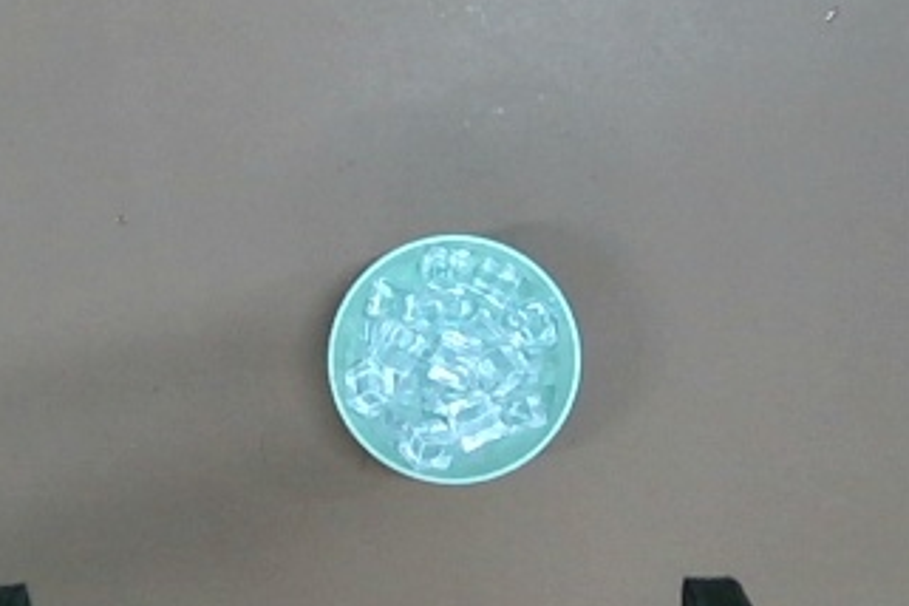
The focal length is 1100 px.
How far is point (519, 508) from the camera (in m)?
0.636
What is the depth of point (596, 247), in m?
0.627
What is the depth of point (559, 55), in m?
0.620
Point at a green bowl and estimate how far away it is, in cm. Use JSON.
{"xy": [559, 369], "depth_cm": 58.7}
